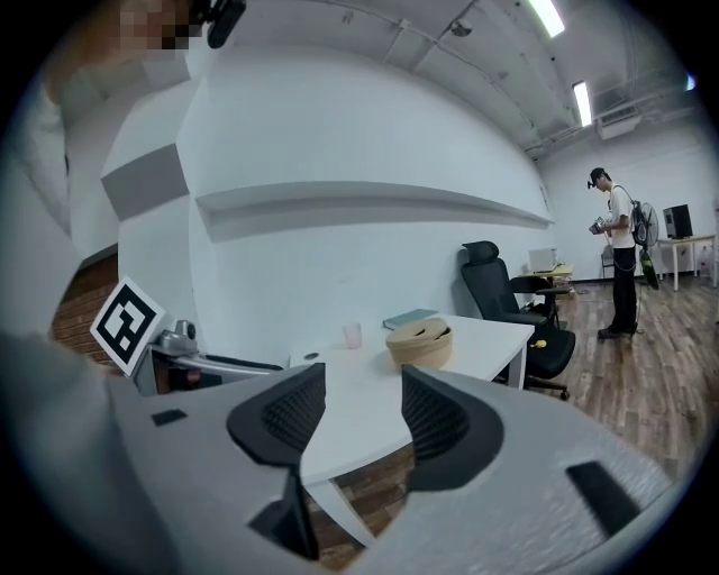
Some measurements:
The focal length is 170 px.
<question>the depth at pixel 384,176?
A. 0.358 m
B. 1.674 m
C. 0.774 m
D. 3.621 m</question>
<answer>C</answer>
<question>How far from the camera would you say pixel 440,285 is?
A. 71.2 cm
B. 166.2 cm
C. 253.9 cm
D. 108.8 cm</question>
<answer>D</answer>
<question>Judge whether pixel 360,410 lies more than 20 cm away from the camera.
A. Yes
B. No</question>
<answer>A</answer>
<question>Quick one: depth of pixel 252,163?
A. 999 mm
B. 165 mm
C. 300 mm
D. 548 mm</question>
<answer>D</answer>
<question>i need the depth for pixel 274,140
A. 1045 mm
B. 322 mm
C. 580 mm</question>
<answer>C</answer>
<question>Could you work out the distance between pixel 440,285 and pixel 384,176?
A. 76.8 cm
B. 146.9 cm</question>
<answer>A</answer>
